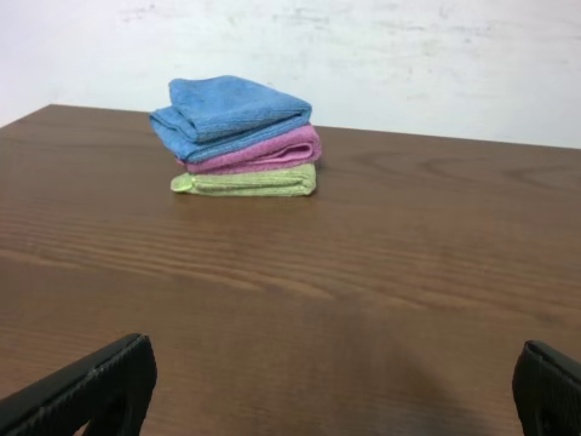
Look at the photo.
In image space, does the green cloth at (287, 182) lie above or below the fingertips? above
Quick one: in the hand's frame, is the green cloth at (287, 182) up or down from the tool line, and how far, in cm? down 8.2
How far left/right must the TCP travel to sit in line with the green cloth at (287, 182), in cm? left 4.9
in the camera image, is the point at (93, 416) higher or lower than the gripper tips lower
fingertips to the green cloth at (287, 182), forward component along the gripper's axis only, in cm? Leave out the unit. 33.5
